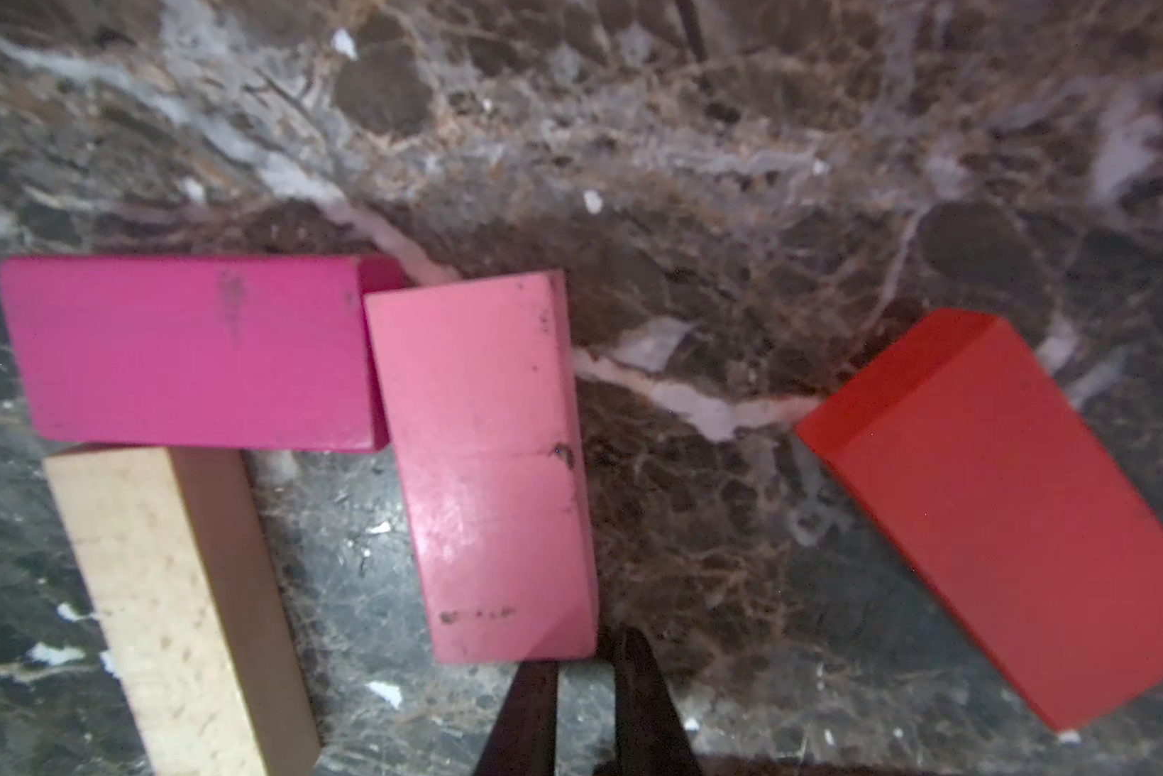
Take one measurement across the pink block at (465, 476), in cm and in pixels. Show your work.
True size ≈ 2.9 cm
Edges: (402, 485), (582, 462)
Size in the image = √((582 − 402)² + (485 − 462)²) = 181 px
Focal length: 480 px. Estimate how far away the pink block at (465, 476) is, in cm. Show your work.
Distance from the camera = focal length × true size / size in the image = 480 × 2.9 / 181 = 7.7 cm
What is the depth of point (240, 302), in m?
0.07
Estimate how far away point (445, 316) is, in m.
0.07
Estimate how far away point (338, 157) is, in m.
0.08
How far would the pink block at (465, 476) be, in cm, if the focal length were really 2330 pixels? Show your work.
Distance from the camera = focal length × true size / size in the image = 2330 × 2.9 / 181 = 37.3 cm
